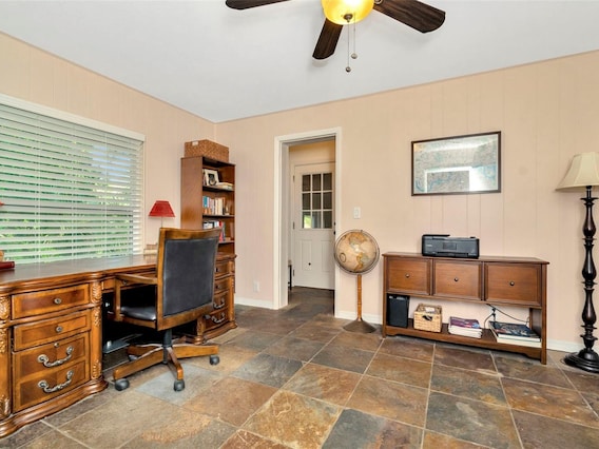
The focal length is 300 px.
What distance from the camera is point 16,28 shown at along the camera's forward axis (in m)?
2.09

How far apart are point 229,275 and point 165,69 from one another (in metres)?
1.96

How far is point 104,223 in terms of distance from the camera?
9.24 feet

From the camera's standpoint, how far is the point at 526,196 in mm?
2645

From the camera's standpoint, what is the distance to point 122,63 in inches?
101

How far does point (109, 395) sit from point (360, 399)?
150cm

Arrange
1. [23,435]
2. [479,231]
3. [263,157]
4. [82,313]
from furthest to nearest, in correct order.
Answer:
[263,157] > [479,231] > [82,313] > [23,435]

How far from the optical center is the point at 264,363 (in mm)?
2252

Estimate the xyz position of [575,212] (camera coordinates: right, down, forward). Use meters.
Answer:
(2.25, -0.10, 2.52)

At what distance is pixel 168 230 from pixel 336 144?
7.25 feet

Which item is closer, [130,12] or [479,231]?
[130,12]

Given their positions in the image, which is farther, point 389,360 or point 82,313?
point 389,360

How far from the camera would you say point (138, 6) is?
191cm

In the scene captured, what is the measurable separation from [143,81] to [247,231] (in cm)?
196

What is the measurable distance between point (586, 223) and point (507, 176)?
662 mm

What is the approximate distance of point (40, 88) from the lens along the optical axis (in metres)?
2.34

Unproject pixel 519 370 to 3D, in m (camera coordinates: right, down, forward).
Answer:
(1.56, 1.04, 2.19)

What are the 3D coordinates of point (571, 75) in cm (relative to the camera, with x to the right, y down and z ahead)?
(222, -122, 252)

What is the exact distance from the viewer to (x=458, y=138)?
9.35 feet

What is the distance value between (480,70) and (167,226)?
3459 mm

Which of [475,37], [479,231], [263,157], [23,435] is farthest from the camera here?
[263,157]

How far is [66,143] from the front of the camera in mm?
2512

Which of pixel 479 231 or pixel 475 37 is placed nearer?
pixel 475 37
